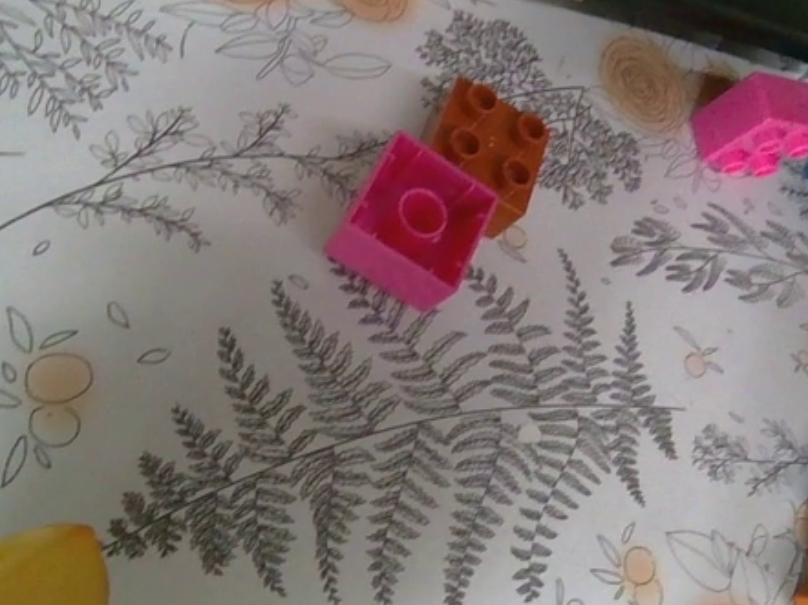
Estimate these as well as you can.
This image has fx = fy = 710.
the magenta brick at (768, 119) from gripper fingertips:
197 mm
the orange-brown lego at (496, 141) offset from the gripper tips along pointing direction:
126 mm
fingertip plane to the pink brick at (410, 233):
93 mm
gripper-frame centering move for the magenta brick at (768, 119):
105 mm right / 22 mm up
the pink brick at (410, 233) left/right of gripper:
left
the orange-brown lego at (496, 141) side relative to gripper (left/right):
right
